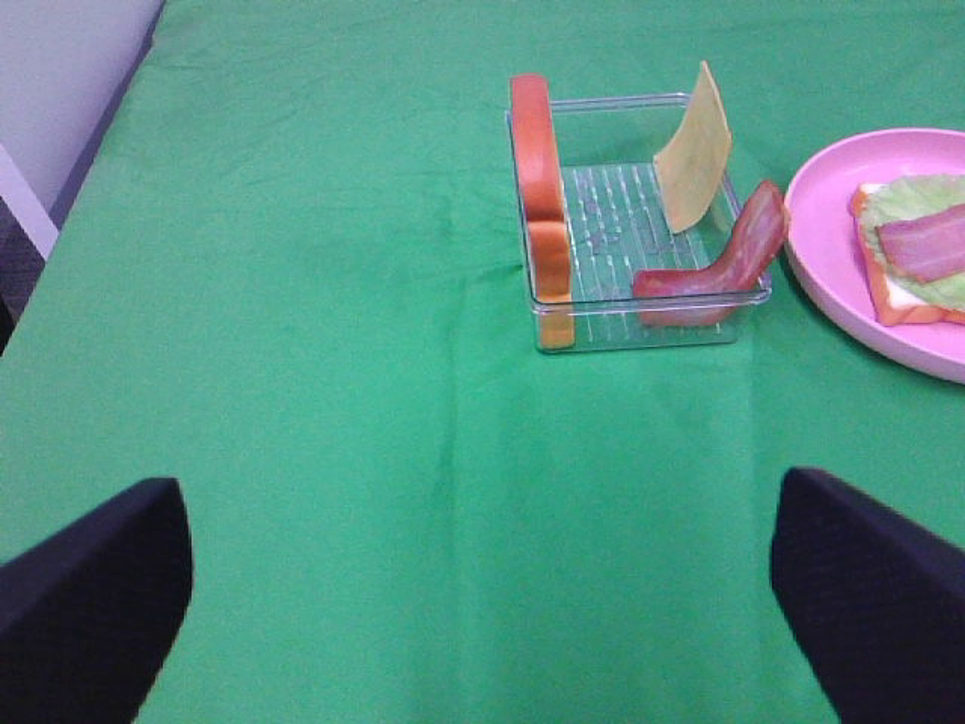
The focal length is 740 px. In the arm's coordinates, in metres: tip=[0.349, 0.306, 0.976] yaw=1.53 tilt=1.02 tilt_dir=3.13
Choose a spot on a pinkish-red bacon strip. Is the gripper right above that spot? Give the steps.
Pinkish-red bacon strip: pixel (923, 248)
Spot straight below the gripper: below the image
Error right in the image ≈ 0.259 m
Error up in the image ≈ 0.262 m
Image right, in the arm's axes = (cos(yaw), sin(yaw)) = (cos(1.53), sin(1.53)) = (0.041, 0.999)
Image up, in the arm's axes = (-sin(yaw), cos(yaw)) = (-0.999, 0.041)
Move = error right · image right + error up · image up = 0.259 · (0.041, 0.999) + 0.262 · (-0.999, 0.041) = (-0.251, 0.269) m
New position = tip + move = (0.349, 0.306) + (-0.251, 0.269) = (0.098, 0.575) m
Length of the move = √((-0.251)² + 0.269²) = 0.368 m
Lined up (within 0.02 m)? 0.368 ≥ 0.02, so no
